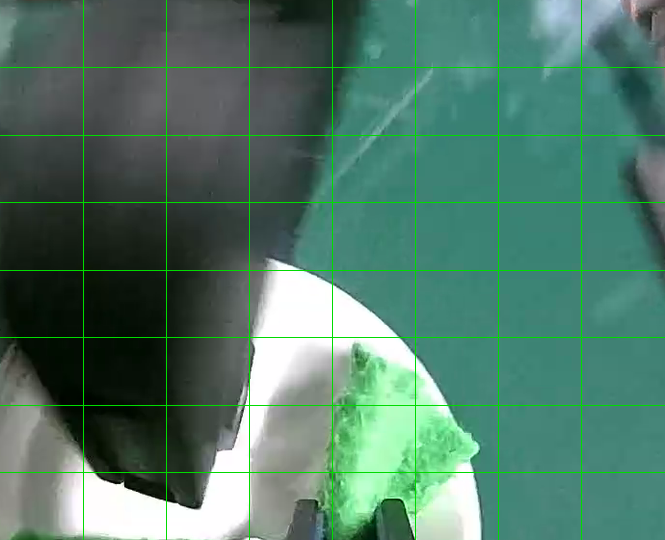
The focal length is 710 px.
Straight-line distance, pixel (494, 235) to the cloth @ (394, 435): 17.2 cm.
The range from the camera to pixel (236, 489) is 17.3 cm.
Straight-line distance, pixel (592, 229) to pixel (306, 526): 27.0 cm.
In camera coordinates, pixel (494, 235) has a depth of 29.7 cm.
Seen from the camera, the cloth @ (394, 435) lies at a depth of 14.2 cm.
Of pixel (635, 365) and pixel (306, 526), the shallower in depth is pixel (306, 526).
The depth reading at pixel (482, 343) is 26.1 cm.
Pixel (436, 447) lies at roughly 14.4 cm from the camera.
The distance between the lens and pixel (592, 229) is 34.0 cm.
